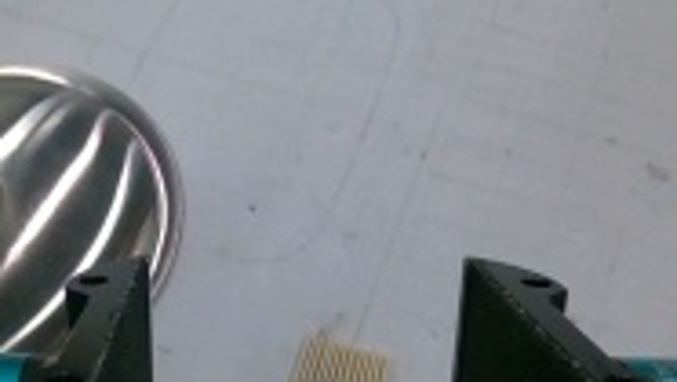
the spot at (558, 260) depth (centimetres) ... 30
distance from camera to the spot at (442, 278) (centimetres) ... 30
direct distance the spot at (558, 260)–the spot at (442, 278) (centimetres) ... 4
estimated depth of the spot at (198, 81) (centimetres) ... 33
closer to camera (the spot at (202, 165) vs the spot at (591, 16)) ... spot at (202, 165)
